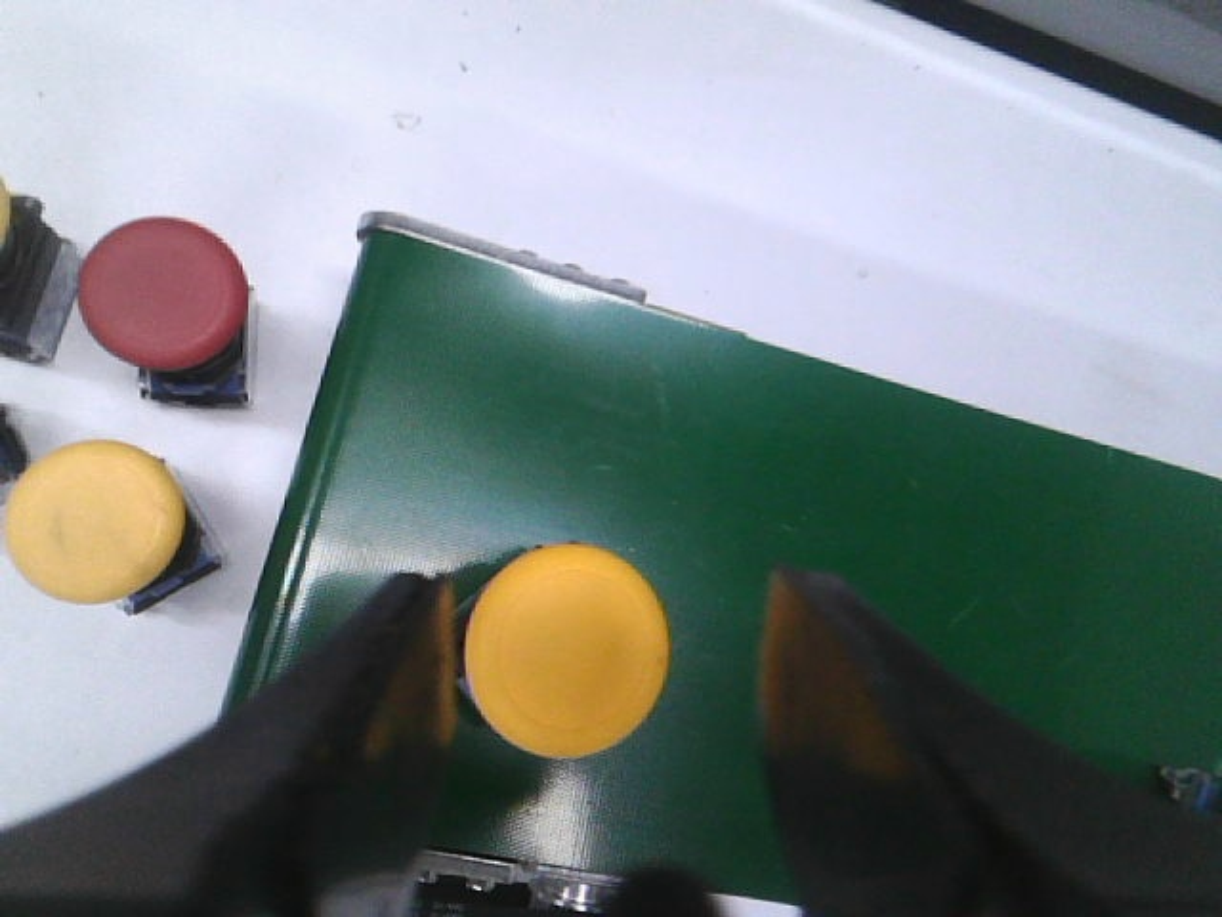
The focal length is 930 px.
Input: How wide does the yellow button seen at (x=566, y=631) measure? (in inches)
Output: 1.6 inches
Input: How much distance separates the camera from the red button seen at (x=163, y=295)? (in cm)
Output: 23.0 centimeters
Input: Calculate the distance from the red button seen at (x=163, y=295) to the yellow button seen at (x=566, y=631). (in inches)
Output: 5.2 inches
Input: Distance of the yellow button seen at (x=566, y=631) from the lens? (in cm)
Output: 18.2 centimeters
